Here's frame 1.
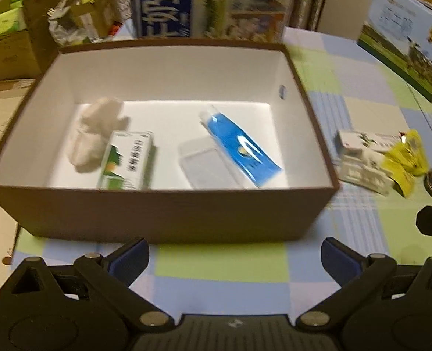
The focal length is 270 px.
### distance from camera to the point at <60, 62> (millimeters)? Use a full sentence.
The z-distance from the camera to the point at <60, 62> is 340 mm.

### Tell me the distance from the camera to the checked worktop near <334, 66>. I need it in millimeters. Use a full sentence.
The checked worktop near <334, 66> appears at a camera distance of 549 mm.

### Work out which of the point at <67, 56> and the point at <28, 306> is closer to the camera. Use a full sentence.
Comparing the point at <67, 56> with the point at <28, 306>, the nearer to the camera is the point at <28, 306>.

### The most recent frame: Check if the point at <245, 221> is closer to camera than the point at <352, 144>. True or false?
True

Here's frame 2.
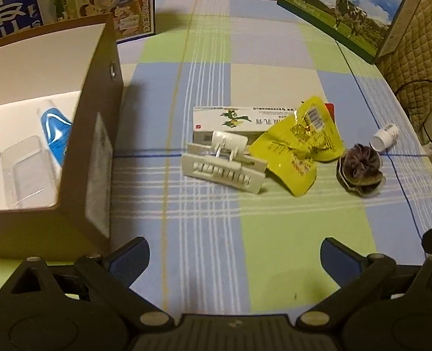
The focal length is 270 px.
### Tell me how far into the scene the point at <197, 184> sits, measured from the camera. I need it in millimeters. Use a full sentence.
The estimated depth of the point at <197, 184> from the camera is 291 mm.

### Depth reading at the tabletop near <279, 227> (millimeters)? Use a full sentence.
The tabletop near <279, 227> appears at a camera distance of 270 mm.

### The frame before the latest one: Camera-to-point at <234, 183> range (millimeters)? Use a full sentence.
The point at <234, 183> sits 351 mm from the camera.

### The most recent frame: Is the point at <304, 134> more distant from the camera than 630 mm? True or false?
False

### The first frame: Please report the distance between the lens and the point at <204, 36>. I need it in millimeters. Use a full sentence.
The distance from the camera to the point at <204, 36> is 431 mm.

